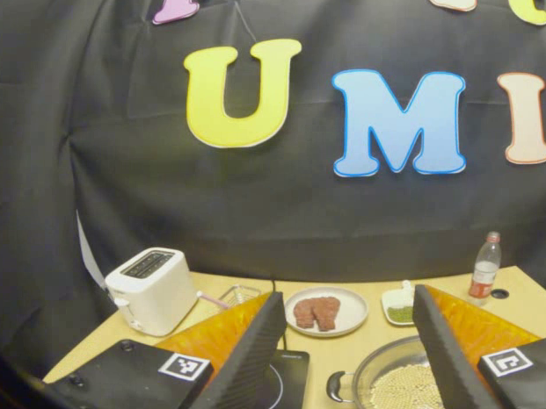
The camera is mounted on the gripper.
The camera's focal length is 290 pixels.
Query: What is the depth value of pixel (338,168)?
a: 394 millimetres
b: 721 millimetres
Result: b
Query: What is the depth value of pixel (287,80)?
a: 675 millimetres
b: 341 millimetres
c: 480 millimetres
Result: a
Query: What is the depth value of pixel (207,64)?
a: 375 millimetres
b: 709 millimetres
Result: b
